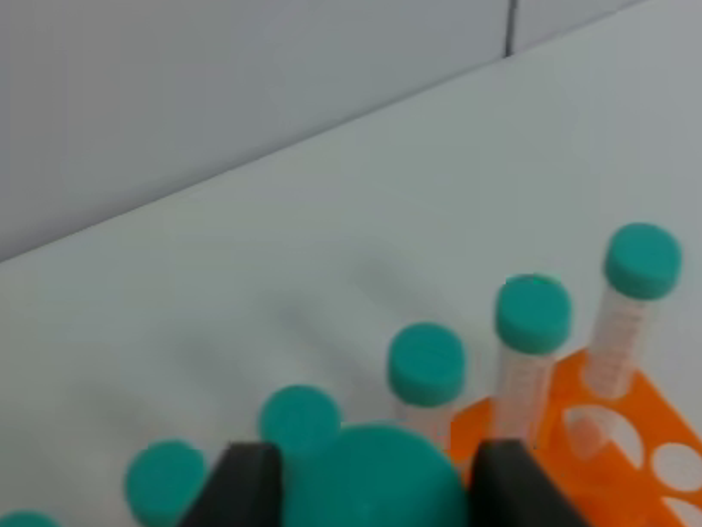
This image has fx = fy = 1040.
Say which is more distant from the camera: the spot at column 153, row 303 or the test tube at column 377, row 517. The spot at column 153, row 303.
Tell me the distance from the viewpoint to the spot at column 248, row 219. 45.3 cm.
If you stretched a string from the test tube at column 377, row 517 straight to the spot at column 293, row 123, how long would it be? 38.0 cm.
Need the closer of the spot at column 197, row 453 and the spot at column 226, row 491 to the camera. The spot at column 226, row 491.
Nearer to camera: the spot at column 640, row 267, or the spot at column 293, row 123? The spot at column 640, row 267.
